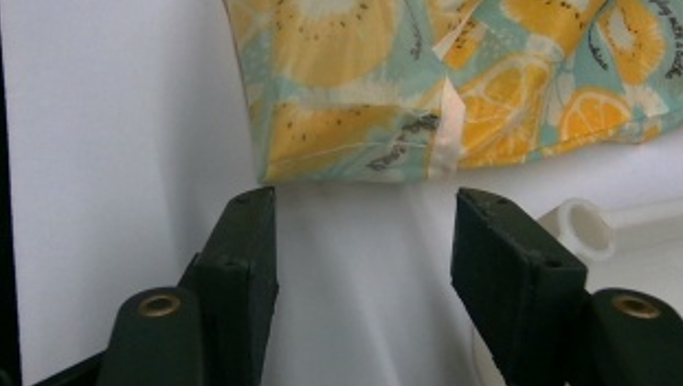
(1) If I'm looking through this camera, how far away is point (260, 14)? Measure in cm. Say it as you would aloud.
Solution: thirteen centimetres
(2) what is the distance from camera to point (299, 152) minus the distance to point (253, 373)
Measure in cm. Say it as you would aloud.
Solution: three centimetres
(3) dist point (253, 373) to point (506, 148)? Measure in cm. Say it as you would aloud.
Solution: eleven centimetres
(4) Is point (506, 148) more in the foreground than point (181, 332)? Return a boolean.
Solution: false
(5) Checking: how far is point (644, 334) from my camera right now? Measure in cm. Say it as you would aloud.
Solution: six centimetres
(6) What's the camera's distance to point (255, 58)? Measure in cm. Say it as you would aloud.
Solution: thirteen centimetres
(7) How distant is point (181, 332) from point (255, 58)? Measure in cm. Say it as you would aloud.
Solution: nine centimetres
